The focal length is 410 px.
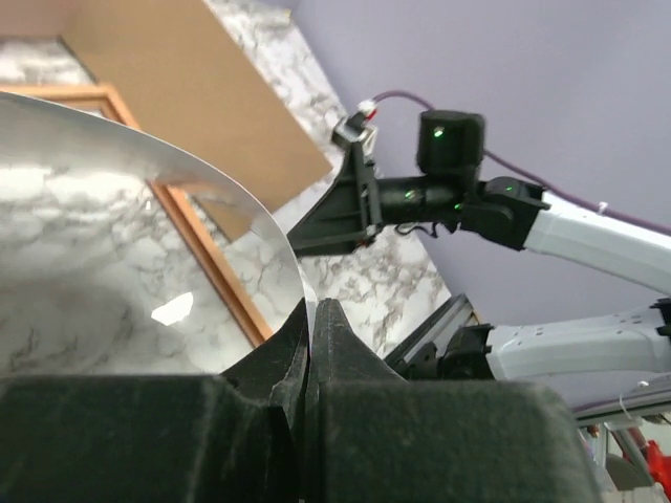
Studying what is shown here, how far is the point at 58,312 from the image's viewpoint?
1.163ft

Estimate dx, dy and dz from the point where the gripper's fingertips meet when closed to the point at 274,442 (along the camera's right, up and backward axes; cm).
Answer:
(-0.2, -0.5, 9.8)

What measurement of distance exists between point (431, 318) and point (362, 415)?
0.765 metres

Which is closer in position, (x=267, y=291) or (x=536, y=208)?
(x=536, y=208)

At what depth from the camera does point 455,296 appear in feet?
2.877

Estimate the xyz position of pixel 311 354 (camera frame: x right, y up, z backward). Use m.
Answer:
(-0.006, -0.022, -0.093)

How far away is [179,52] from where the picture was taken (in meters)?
0.599

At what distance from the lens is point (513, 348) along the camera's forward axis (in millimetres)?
508

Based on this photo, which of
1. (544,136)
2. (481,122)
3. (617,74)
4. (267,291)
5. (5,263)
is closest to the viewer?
(5,263)

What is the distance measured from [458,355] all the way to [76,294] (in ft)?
1.466

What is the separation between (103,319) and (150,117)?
0.269 meters

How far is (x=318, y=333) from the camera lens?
0.106 metres

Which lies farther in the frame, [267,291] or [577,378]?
[577,378]

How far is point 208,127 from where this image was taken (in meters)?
0.576

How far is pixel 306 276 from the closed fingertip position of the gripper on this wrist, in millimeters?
442

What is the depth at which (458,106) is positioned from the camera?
2.581ft

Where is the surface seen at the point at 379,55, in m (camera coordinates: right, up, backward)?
(0.084, 0.418, -0.846)

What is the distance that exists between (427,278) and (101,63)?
636 mm

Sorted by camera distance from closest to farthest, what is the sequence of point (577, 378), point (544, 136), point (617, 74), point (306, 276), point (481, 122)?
point (481, 122) < point (306, 276) < point (617, 74) < point (544, 136) < point (577, 378)

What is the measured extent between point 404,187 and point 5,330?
0.387 metres

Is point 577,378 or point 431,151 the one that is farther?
point 577,378

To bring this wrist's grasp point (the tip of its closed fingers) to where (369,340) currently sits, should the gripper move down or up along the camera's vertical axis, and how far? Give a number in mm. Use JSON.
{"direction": "down", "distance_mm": 108}

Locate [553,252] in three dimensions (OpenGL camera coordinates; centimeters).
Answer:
(23.0, 0.5, -43.7)

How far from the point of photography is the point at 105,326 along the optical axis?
0.376 meters

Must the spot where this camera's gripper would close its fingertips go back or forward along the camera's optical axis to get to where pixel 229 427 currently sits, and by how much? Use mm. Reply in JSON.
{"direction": "back", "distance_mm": 110}

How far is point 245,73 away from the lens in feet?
2.268
